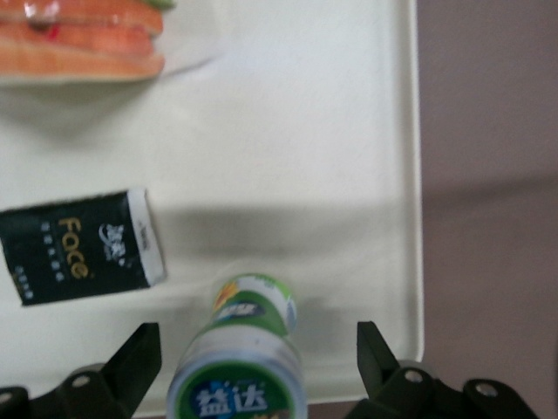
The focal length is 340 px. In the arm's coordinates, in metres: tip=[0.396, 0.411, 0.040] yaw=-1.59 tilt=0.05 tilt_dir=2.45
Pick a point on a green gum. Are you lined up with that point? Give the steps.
Green gum: at (248, 367)
Where the gripper would land: (261, 325)
Gap right in the image ≈ -0.001 m
Gap up in the image ≈ 0.003 m
Image right, in the arm's axes = (cos(yaw), sin(yaw)) = (cos(-1.59), sin(-1.59)) = (-0.019, -1.000)
Image up, in the arm's axes = (-sin(yaw), cos(yaw)) = (1.000, -0.019)
Move = gap right * image right + gap up * image up = -0.001 * (-0.019, -1.000) + 0.003 * (1.000, -0.019) = (0.003, 0.001) m
New position = tip + move = (0.396, 0.411) + (0.003, 0.001) = (0.399, 0.412) m
Distance to move = sqrt(0.003^2 + 0.001^2) = 0.003 m
Lined up (within 0.02 m)? 0.003 < 0.02, so yes
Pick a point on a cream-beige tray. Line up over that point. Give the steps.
Cream-beige tray: at (305, 131)
Where the gripper would land: (261, 325)
Gap right in the image ≈ 0.023 m
Gap up in the image ≈ 0.090 m
Image right, in the arm's axes = (cos(yaw), sin(yaw)) = (cos(-1.59), sin(-1.59)) = (-0.019, -1.000)
Image up, in the arm's axes = (-sin(yaw), cos(yaw)) = (1.000, -0.019)
Move = gap right * image right + gap up * image up = 0.023 * (-0.019, -1.000) + 0.090 * (1.000, -0.019) = (0.090, -0.025) m
New position = tip + move = (0.396, 0.411) + (0.090, -0.025) = (0.486, 0.386) m
Distance to move = sqrt(0.090^2 + (-0.025)^2) = 0.093 m
Lined up before the move (within 0.02 m)? 0.093 >= 0.02, so no
